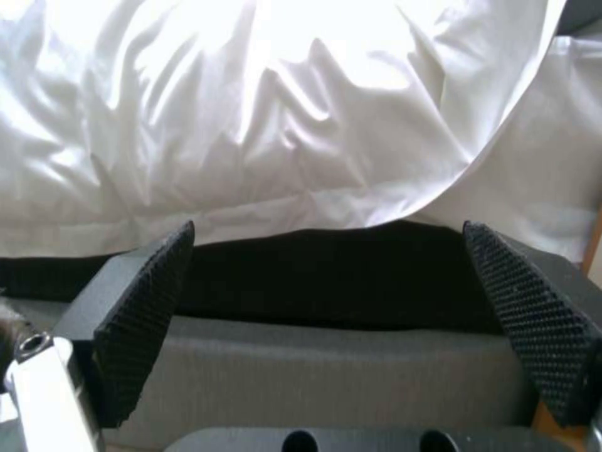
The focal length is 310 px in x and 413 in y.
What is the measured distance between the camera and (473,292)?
44.0 cm

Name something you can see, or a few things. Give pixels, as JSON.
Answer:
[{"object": "white duvet", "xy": [263, 125]}]

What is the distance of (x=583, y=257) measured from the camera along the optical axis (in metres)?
0.399

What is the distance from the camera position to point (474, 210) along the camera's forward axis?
0.375 metres

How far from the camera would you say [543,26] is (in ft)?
0.914

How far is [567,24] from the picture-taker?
13.89 inches
